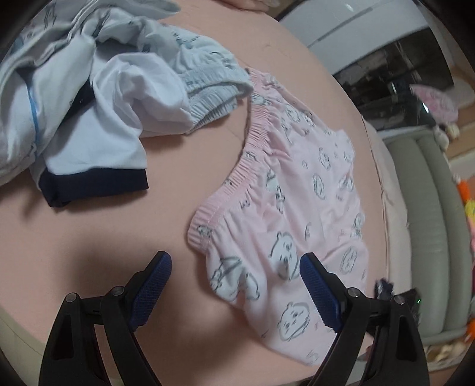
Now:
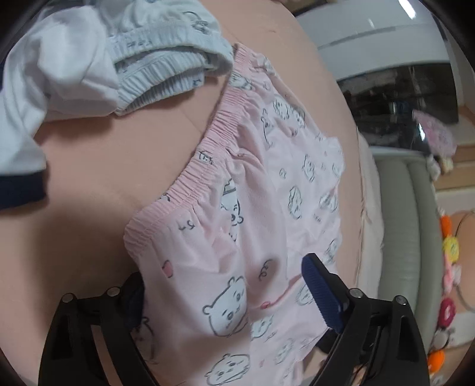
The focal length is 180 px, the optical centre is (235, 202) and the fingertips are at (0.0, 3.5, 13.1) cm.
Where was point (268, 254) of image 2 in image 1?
[308, 221]
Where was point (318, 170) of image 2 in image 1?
[332, 159]
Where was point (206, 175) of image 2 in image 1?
[253, 167]
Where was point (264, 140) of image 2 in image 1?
[287, 140]
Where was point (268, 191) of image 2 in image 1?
[300, 175]
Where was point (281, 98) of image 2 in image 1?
[290, 106]
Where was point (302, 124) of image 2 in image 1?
[311, 123]
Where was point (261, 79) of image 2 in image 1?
[273, 94]
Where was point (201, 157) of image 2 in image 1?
[248, 156]
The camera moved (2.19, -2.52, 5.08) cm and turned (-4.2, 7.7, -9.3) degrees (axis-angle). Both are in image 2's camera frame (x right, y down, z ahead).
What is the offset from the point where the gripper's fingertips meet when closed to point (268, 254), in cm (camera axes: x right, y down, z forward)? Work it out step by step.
Same point in image 1: (308, 221)
Lens distortion: small
With the camera's turn undone = (308, 221) rotated by (4.2, -7.7, 9.3) degrees = (278, 216)
Disparity in y = 216 - 254 = -38 px
Pixels from centre = 216 - 202 = 14 px
Depth = (focal length * move down - pixels from centre * move ahead) / disparity = (180 * (-2.52) - 14 * 5.08) / (-38) = (-453.6 - 71.12) / (-38) = -524.72 / (-38) = 13.8 cm
Right of the camera = (x - centre x) * depth / focal length = (268 - 235) * 13.8 / 180 = 2.5 cm
Down from the camera = (y - centre y) * depth / focal length = (254 - 202) * 13.8 / 180 = 4.0 cm
From the fingertips = (right, down, depth) - fingertips = (2.5, 4.0, 13.8) - (0.0, 3.5, 13.1) = (2.5, 0.5, 0.7) cm
Between the fingers? maybe
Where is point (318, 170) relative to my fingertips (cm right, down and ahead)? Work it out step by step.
Same point in image 1: (332, 159)
Lens distortion: too large to triangulate
Depth by eye ~ 27.0 cm
Right of the camera ~ 13.6 cm
Down from the camera ~ -5.2 cm
From the fingertips = (right, down, depth) - fingertips = (13.6, -5.2, 27.0) - (0.0, 3.5, 13.1) = (13.6, -8.7, 13.9) cm
Between the fingers? no
